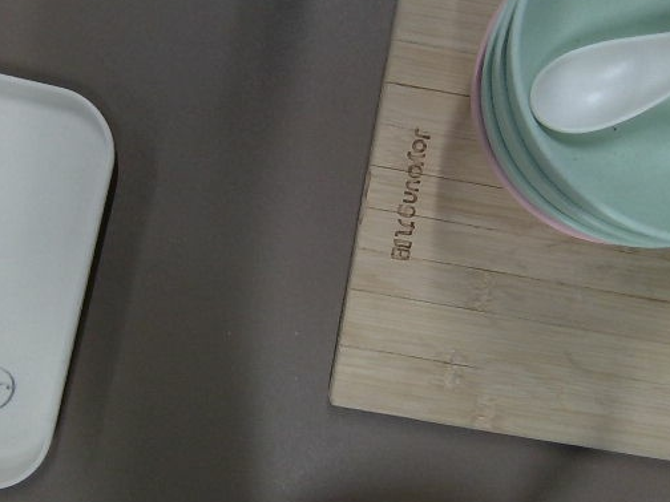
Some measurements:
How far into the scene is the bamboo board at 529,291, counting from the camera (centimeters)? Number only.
33.3
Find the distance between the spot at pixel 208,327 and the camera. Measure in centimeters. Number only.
34.4
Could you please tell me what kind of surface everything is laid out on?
Everything is laid out on a plain, dark grey-brown surface.
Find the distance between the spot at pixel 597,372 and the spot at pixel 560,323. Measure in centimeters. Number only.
3.4
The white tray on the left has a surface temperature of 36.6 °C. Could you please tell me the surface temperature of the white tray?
36.6 °C
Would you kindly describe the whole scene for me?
A light wooden board with dark lettering lies on the right, holding a stack of mint-green and pink bowls with a white spoon in the top one. On the left, part of a white tray with rounded corners and a small dark drawing is visible. Both rest on a dark grey-brown surface.
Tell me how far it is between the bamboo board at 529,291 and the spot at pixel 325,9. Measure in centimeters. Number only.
18.9
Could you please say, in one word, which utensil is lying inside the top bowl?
Spoon
